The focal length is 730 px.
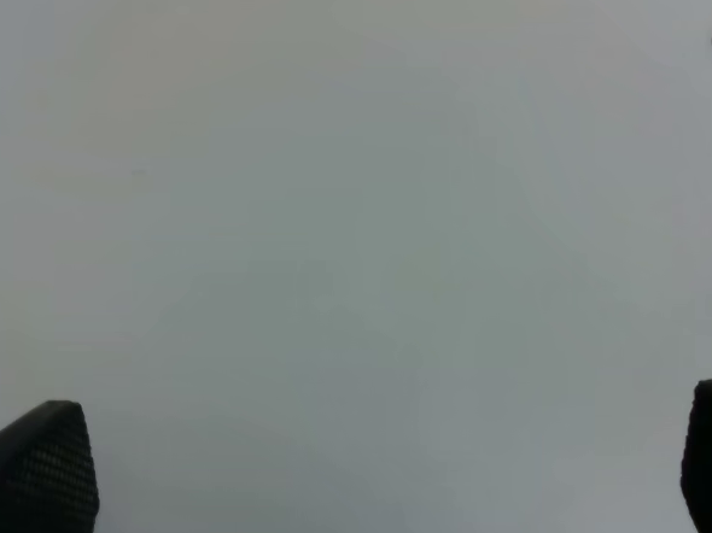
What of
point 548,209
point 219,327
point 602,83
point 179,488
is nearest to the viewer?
point 179,488

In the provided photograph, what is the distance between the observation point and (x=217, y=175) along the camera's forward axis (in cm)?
45.6

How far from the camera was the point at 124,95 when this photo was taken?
0.484 m

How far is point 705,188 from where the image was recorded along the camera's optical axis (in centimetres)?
47.8

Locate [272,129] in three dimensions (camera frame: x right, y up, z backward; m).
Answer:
(-0.054, 0.089, -0.479)

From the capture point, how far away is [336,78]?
50.8cm

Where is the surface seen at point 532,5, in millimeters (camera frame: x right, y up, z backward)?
(135, 199, -565)

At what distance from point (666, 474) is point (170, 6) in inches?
17.37

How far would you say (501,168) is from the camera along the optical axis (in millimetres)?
476

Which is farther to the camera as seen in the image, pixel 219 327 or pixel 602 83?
pixel 602 83

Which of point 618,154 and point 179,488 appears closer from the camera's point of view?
point 179,488

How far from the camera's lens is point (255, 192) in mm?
451

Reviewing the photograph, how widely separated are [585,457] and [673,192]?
7.72 inches

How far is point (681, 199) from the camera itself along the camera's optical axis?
0.472m

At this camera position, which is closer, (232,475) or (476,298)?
(232,475)

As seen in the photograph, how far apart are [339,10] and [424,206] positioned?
0.606 ft

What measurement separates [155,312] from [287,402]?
89mm

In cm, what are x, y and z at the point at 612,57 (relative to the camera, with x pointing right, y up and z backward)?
(18.7, 15.3, -53.9)

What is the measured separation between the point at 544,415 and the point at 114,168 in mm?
290

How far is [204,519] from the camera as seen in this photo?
348 mm

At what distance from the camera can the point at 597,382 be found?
0.400 metres

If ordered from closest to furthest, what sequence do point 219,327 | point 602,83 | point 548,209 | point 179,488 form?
1. point 179,488
2. point 219,327
3. point 548,209
4. point 602,83

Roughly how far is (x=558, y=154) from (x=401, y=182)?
10.9 centimetres
